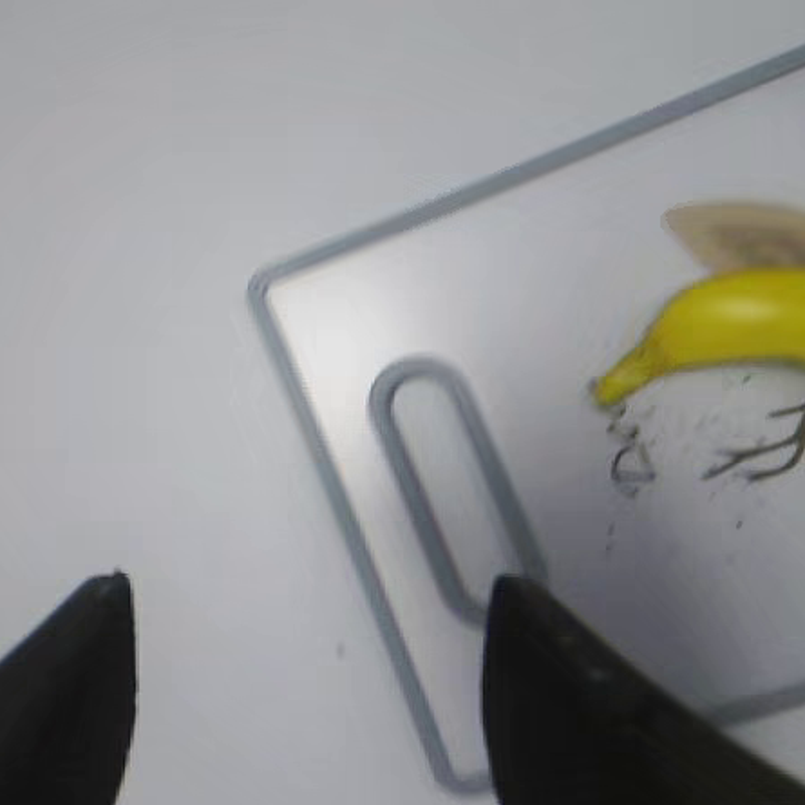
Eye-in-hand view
Question: Left or right: where is the banana relative to the jaws? Tell me briefly.
Answer: I'm going with right.

Question: Along the viewing direction, how far away is the banana? Tell me briefly.
Answer: Roughly 29.3 cm from the viewpoint.

